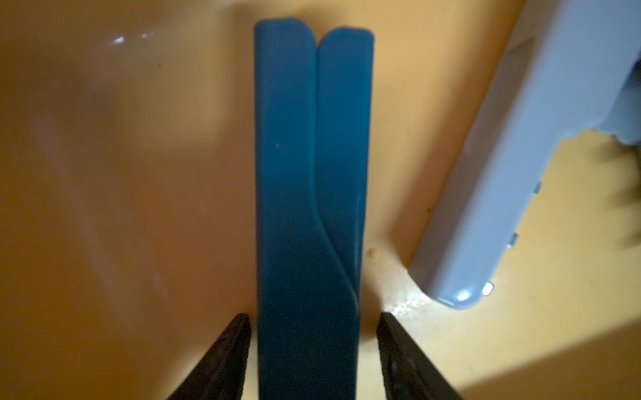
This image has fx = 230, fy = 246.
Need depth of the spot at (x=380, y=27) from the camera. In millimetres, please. about 83 mm
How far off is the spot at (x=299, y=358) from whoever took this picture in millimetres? about 71 mm
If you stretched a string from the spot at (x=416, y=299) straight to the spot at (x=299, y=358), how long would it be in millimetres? about 54 mm
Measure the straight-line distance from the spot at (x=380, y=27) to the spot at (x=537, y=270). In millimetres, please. about 109 mm
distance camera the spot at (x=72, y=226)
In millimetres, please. about 86 mm
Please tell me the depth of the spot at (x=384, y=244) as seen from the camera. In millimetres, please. about 95 mm
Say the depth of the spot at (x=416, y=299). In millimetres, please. about 99 mm
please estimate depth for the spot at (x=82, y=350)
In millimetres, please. about 92 mm
